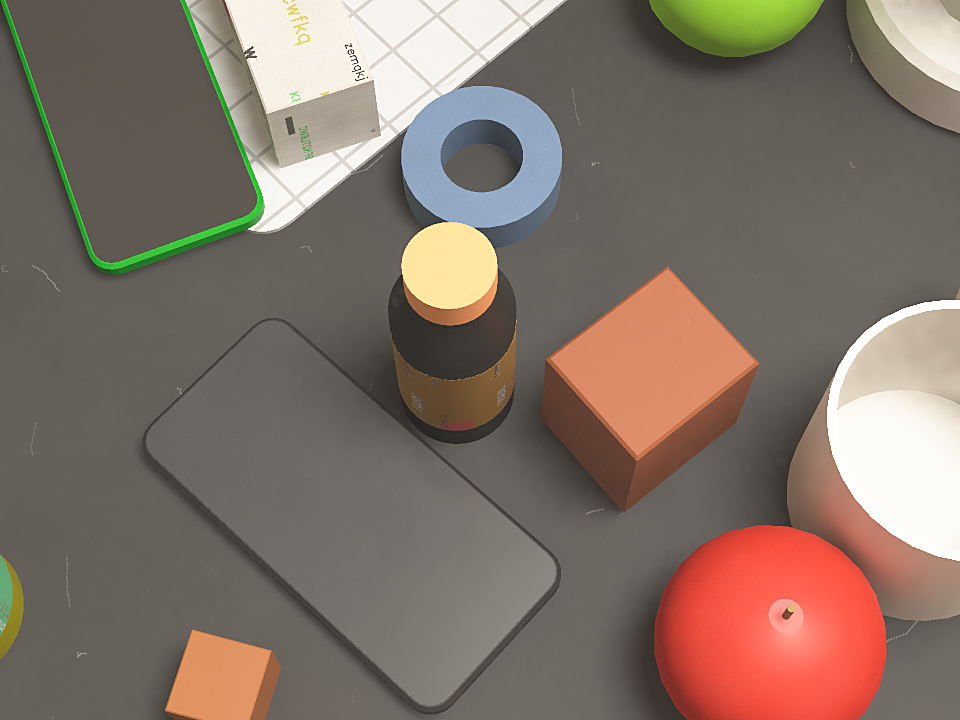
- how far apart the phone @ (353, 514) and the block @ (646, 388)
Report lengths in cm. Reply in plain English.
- Around 11.8 centimeters.
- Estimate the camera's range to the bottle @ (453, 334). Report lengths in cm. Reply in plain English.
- About 52.6 centimeters.
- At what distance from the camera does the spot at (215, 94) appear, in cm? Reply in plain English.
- The camera is 65.3 centimeters from the spot at (215, 94).
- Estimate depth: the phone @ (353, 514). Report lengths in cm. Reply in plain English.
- The camera is 58.9 centimeters from the phone @ (353, 514).
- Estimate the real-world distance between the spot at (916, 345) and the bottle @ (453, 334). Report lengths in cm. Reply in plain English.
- Roughly 16.5 centimeters.
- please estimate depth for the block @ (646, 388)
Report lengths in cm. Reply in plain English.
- About 55.0 centimeters.
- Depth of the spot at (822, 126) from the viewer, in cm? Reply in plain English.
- Estimated at 65.6 centimeters.
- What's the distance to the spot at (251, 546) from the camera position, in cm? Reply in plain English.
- It's 58.5 centimeters away.
